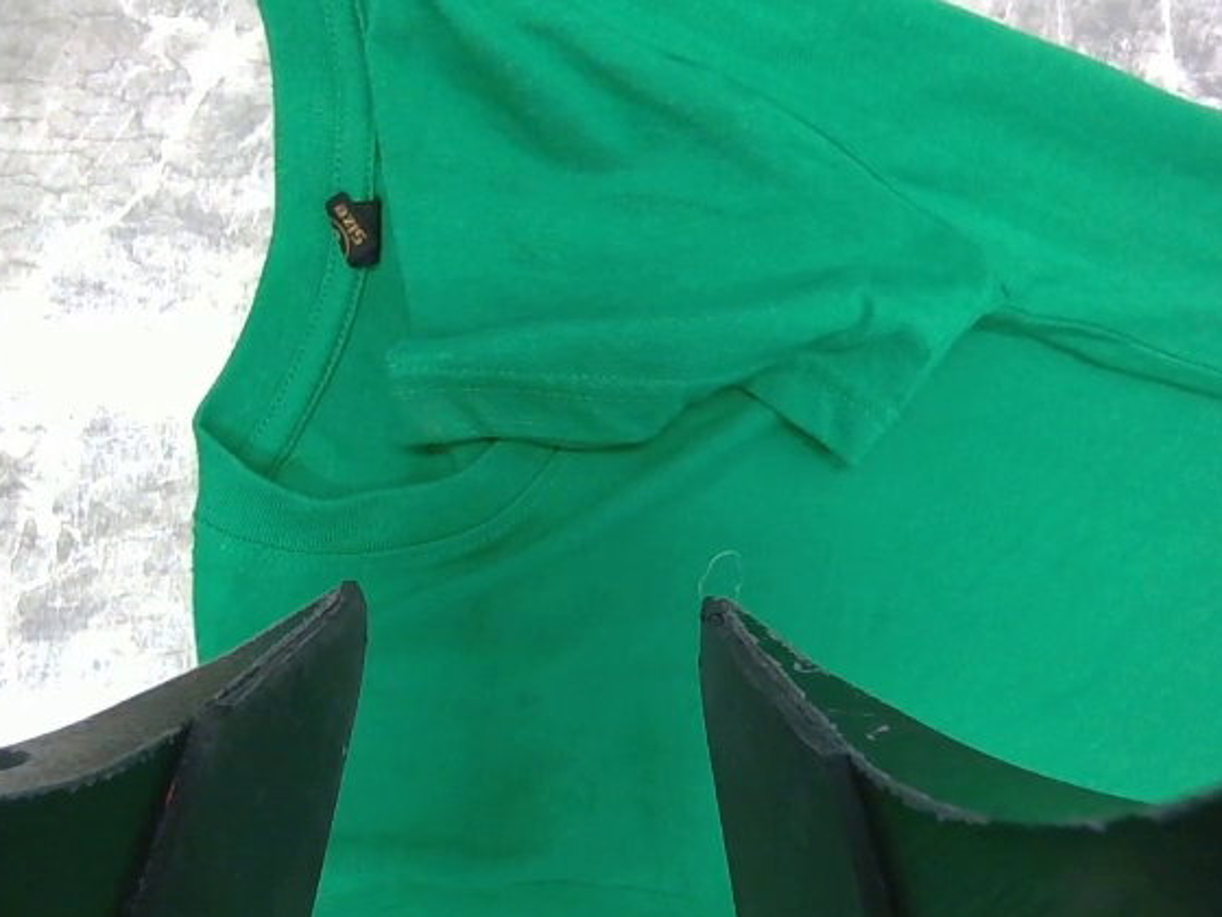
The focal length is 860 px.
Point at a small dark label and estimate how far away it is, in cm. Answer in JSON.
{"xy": [356, 221], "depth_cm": 22.4}
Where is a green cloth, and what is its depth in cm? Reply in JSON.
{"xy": [825, 304], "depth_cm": 23.4}
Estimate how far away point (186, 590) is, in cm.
22.6
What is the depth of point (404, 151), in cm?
22.4
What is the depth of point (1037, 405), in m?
0.284
